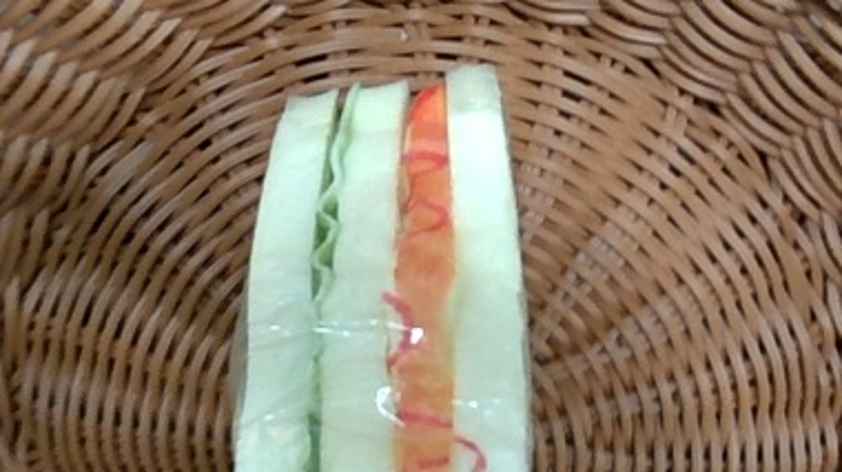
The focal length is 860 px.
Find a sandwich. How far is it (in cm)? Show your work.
Position in the image: (384, 450)
Edge pixels: (235, 458), (530, 458)
Apparent span = 530 - 235 = 295 px
Actual span: about 4.7 cm
Depth = focal length * actual span / apparent span = 860 * 4.7 / 295 = 13.7 cm
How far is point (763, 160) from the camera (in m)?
0.21
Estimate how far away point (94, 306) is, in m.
0.22
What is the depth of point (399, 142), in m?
0.16
